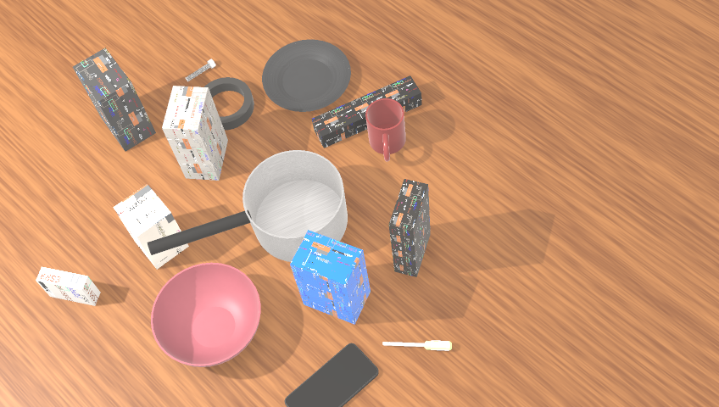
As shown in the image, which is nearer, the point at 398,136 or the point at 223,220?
the point at 223,220

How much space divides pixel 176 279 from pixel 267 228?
0.614ft

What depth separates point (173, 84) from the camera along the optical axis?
185.6cm

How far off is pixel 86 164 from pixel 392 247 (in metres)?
0.626

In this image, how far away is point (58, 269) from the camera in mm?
1679

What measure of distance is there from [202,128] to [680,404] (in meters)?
0.884

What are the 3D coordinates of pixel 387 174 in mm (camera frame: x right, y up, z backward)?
(49, 52, -1717)

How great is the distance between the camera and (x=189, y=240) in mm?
1564

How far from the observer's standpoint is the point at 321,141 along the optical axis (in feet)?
5.709

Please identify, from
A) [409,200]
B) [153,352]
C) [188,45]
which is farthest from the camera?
[188,45]

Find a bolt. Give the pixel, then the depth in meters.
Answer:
[202,69], 1.853 meters

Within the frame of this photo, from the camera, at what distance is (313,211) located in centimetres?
168.8

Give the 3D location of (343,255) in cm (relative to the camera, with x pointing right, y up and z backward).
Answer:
(-2.4, -8.0, -147.0)

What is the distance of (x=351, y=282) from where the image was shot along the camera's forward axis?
1.472 m

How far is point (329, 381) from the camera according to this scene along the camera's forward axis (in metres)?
1.530

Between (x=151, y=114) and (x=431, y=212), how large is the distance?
1.876ft

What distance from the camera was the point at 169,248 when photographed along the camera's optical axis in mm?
1556

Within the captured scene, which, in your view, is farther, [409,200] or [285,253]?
[285,253]
